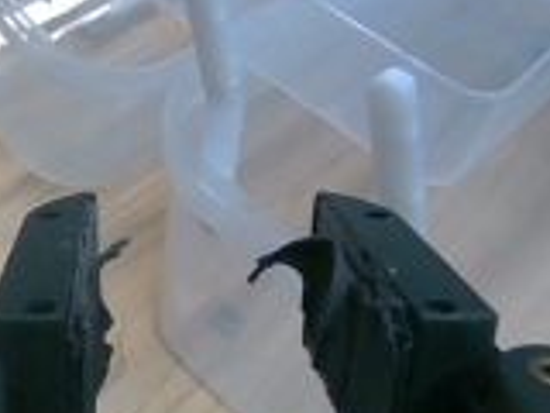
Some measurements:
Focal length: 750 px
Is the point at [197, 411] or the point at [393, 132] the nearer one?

The point at [393, 132].

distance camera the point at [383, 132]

About 16.8 centimeters.

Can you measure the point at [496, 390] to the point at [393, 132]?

About 9.4 centimeters.

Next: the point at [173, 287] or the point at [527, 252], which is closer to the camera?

The point at [173, 287].

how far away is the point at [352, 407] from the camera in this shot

About 9.8 centimeters.

